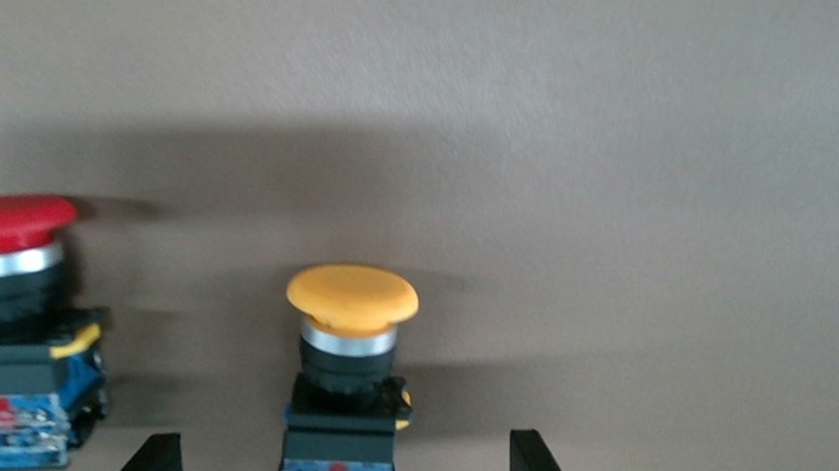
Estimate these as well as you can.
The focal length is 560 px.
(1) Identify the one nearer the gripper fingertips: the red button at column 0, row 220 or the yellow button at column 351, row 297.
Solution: It's the yellow button.
